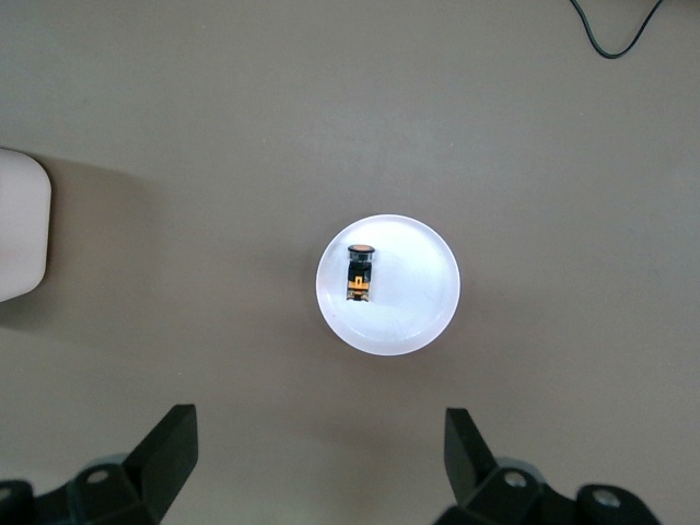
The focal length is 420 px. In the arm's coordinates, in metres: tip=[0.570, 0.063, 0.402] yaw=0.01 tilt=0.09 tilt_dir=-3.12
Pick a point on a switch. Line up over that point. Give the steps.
Switch: at (360, 275)
Where the gripper would land: (367, 277)
Error right in the image: about -0.009 m
Error up in the image: about 0.004 m
Image right, in the arm's axes = (cos(yaw), sin(yaw)) = (cos(0.01), sin(0.01)) = (1.000, 0.010)
Image up, in the arm's axes = (-sin(yaw), cos(yaw)) = (-0.010, 1.000)
Move = error right * image right + error up * image up = -0.009 * (1.000, 0.010) + 0.004 * (-0.010, 1.000) = (-0.009, 0.004) m
New position = tip + move = (0.570, 0.063) + (-0.009, 0.004) = (0.561, 0.067) m
Distance to move = sqrt((-0.009)^2 + 0.004^2) = 0.010 m
Lined up already (within 0.02 m)? 0.010 < 0.02, so yes
